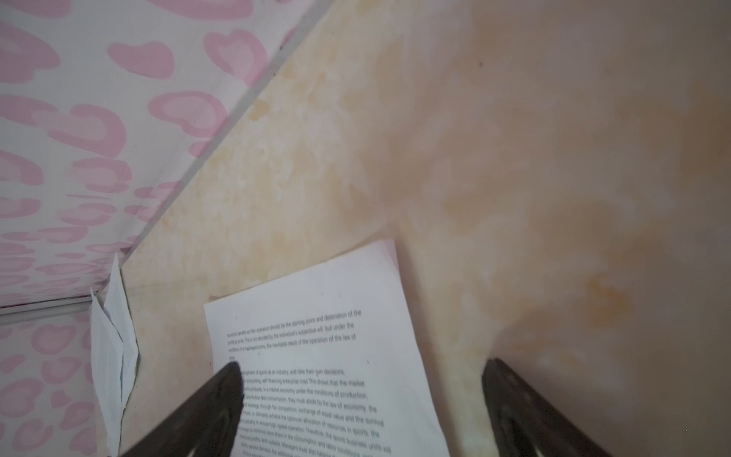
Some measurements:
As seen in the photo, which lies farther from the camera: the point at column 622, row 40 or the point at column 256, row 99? The point at column 256, row 99
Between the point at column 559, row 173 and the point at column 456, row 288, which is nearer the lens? The point at column 559, row 173
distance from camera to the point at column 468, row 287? Approximately 10.4 centimetres
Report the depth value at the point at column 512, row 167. Approximately 9.4 centimetres
